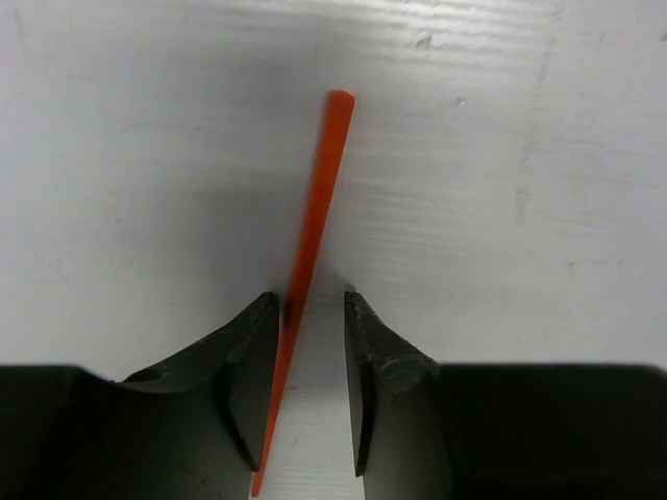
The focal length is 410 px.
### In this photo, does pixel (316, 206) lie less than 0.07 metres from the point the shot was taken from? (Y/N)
N

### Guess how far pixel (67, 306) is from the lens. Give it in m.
Somewhere near 0.148 metres.

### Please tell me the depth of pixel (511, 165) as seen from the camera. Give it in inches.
Close to 5.1 inches.

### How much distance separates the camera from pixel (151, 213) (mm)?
Close to 133 millimetres.

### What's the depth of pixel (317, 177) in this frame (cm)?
I'd say 12.9 centimetres.

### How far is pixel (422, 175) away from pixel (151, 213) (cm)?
~8.8 centimetres

